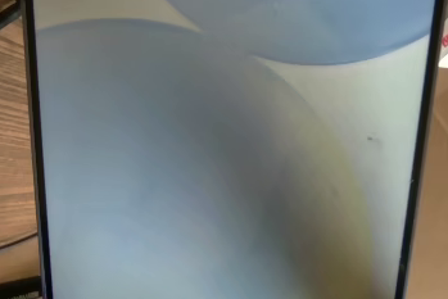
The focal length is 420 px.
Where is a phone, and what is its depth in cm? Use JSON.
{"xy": [230, 91], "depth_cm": 7.5}
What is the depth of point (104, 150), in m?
0.08
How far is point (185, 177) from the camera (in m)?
0.08
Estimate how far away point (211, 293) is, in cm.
8.4
